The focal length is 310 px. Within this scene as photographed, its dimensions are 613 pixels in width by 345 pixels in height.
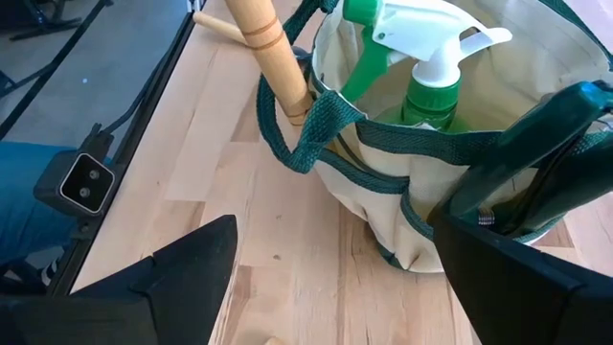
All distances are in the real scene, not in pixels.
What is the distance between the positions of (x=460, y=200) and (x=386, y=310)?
0.424ft

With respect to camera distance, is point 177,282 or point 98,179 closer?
point 177,282

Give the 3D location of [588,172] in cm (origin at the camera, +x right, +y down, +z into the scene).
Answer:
(9.6, 0.0, 10.6)

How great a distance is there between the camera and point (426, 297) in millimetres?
232

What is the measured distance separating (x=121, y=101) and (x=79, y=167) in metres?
1.625

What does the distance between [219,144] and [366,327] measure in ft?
0.731

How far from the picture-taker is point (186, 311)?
71mm

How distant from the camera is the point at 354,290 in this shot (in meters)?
0.239

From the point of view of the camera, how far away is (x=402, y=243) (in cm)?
19.7

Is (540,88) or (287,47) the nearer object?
(287,47)

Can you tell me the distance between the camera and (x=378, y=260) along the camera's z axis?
0.250 m

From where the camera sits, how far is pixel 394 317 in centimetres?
22.7

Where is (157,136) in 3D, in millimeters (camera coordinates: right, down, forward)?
(-171, -40, 341)

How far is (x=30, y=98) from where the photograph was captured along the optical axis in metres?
1.713

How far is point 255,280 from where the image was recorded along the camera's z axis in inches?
9.84

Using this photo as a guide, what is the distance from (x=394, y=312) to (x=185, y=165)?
0.780 feet

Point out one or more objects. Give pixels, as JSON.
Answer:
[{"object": "green spray bottle", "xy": [432, 66]}]

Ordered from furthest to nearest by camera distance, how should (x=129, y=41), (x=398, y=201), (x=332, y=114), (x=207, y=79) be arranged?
(x=129, y=41) → (x=207, y=79) → (x=398, y=201) → (x=332, y=114)
